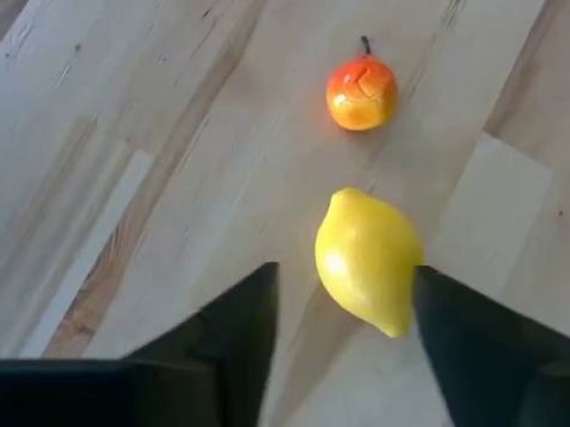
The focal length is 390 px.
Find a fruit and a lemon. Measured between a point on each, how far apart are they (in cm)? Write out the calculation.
Fruit: at (362, 93), depth ≈ 16.2 cm
Lemon: at (368, 248), depth ≈ 14.6 cm
Gap across the image ≈ 6.4 cm
Depth gap = 16.2 − 14.6 = 1.6 cm
Straight-line distance = √(gap across the image² + depth gap²) = √(6.4² + 1.6²) = 6.6 cm
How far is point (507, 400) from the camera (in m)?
0.06
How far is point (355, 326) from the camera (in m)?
0.18
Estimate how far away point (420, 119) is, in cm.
19.2
